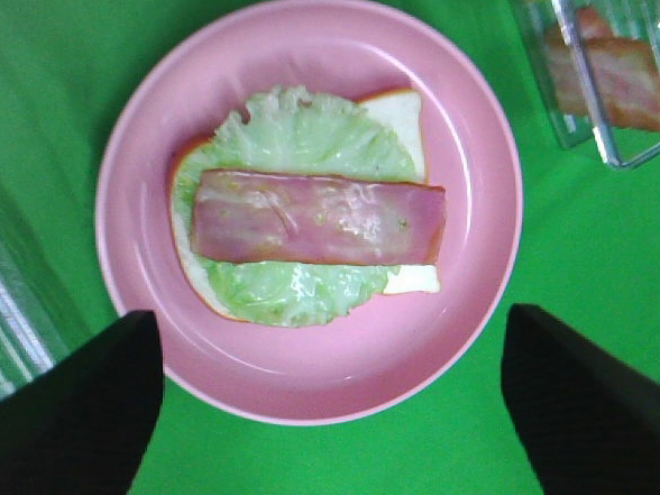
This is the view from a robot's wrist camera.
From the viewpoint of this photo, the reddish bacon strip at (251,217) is 25.9 cm away.
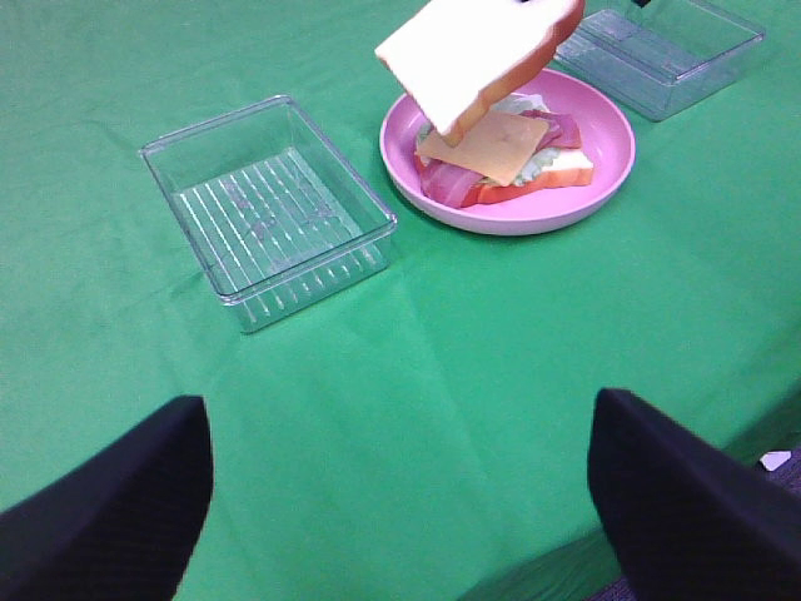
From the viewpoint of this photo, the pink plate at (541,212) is 49.7 cm away.
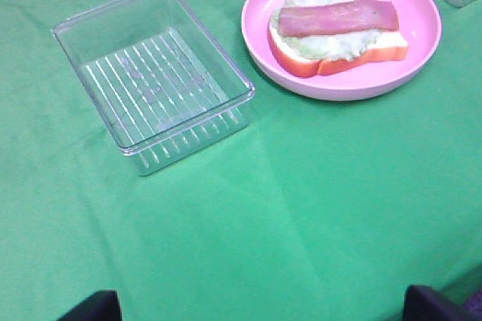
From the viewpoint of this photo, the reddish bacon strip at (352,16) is 48.4 cm away.
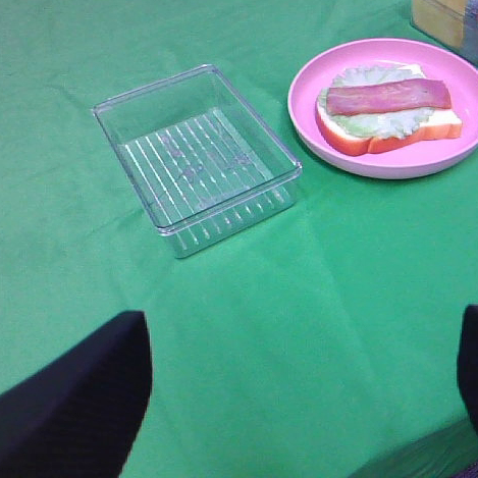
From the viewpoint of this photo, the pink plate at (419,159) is 49.7 cm away.
